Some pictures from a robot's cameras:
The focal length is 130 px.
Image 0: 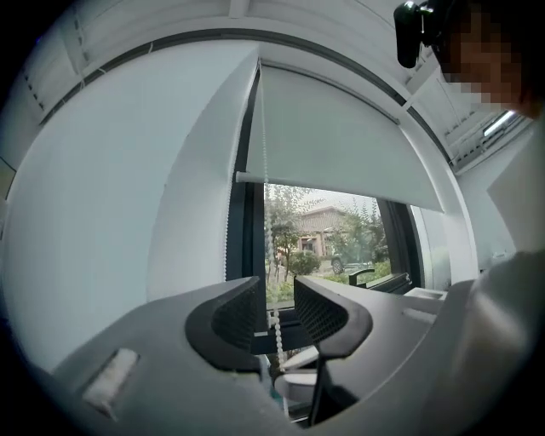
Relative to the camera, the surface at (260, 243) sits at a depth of 12.4 inches.
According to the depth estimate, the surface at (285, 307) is 11.4 inches from the camera.
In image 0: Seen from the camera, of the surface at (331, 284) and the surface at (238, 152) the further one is the surface at (238, 152).
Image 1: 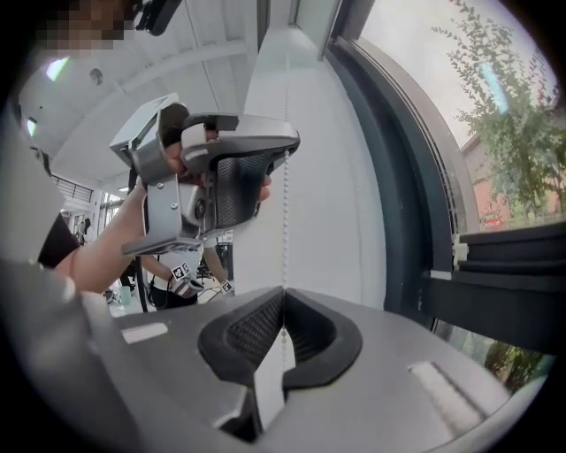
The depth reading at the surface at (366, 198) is 7.7 inches.
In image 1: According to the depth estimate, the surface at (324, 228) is 7.3 inches from the camera.
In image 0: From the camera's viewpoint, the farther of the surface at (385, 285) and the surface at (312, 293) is the surface at (385, 285).
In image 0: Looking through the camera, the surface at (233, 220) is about 10.9 inches away.
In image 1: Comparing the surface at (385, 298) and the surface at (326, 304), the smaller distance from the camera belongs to the surface at (326, 304).
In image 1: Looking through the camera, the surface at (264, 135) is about 3.8 inches away.
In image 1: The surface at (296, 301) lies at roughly 3.4 inches from the camera.
